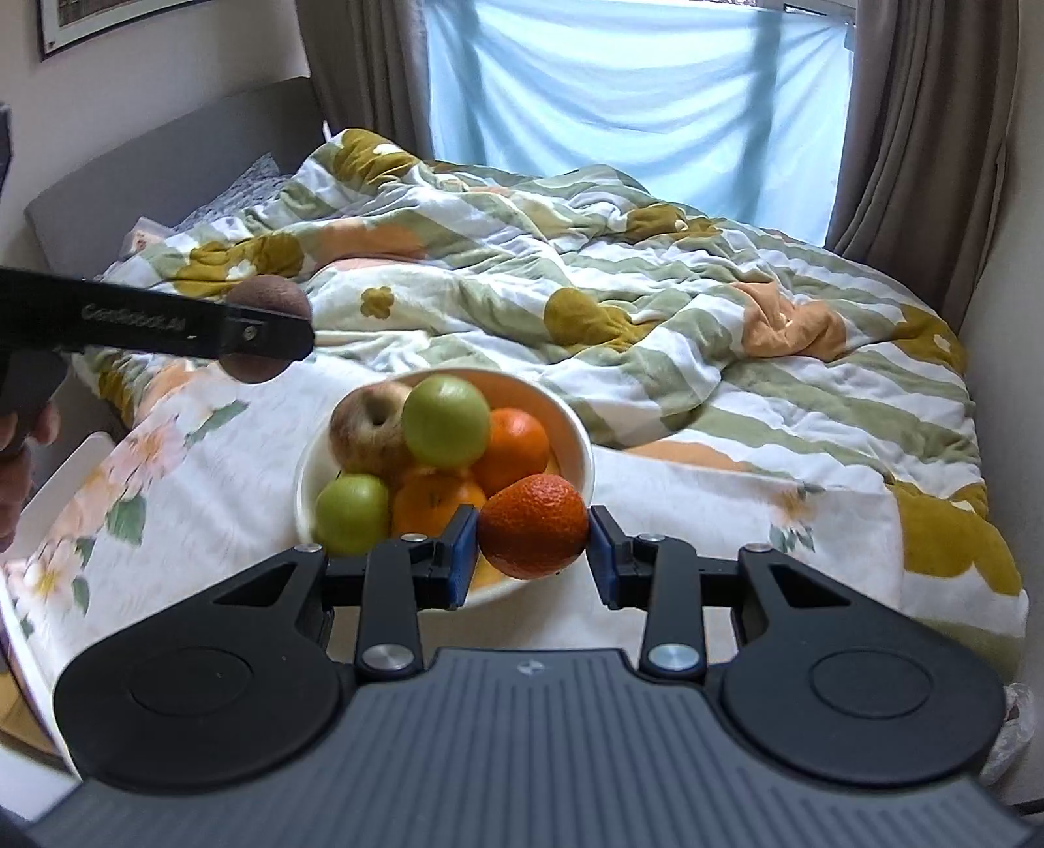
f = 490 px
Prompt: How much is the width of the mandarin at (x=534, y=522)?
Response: 3.1 cm

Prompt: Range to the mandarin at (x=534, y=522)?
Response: 12.3 cm

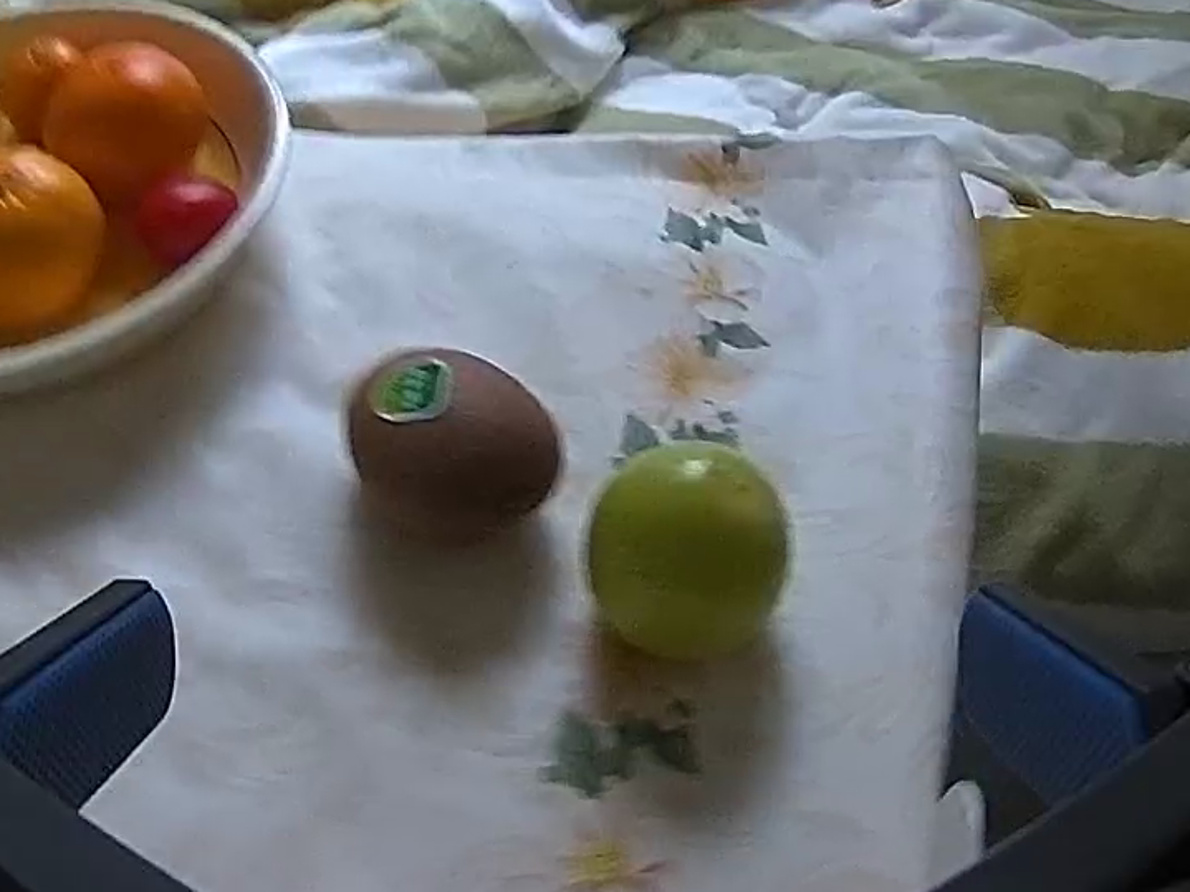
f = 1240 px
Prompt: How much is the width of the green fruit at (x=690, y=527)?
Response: 4.8 cm

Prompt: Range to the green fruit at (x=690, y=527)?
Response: 28.0 cm

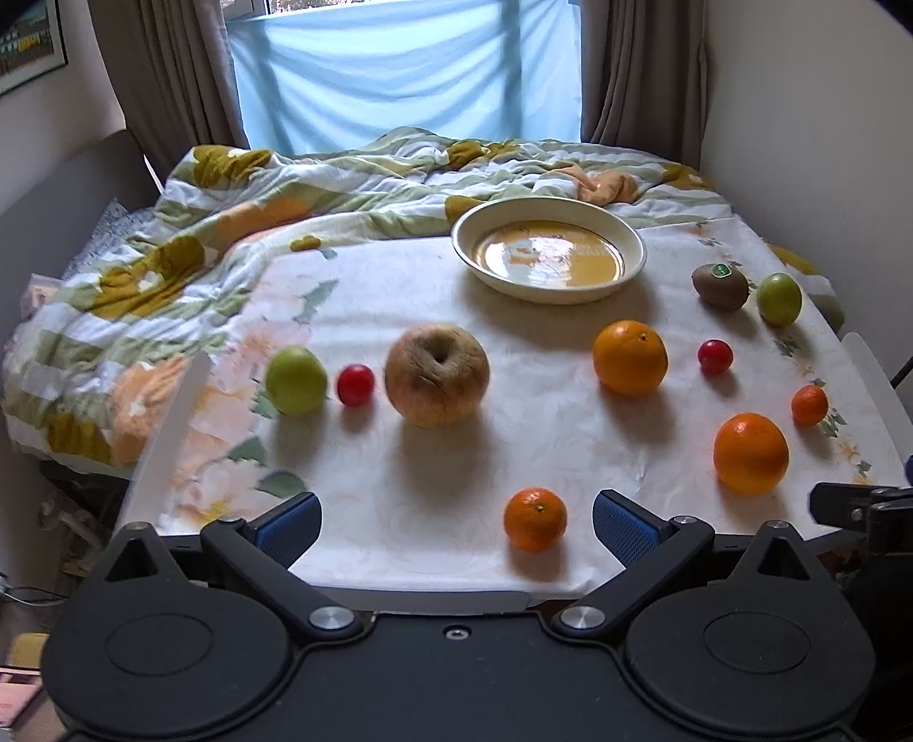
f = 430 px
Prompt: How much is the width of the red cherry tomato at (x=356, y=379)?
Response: 2.8 cm

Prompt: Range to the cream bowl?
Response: 43.4 cm

